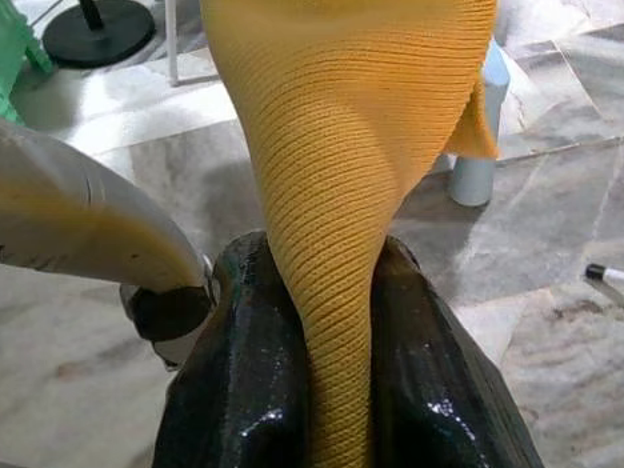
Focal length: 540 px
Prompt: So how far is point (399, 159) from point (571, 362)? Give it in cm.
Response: About 88.6 centimeters.

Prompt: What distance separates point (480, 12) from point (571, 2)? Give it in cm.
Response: About 149.6 centimeters.

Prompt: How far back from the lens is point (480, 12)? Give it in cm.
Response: About 10.4 centimeters.

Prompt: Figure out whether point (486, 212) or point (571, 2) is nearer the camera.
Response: Point (486, 212).

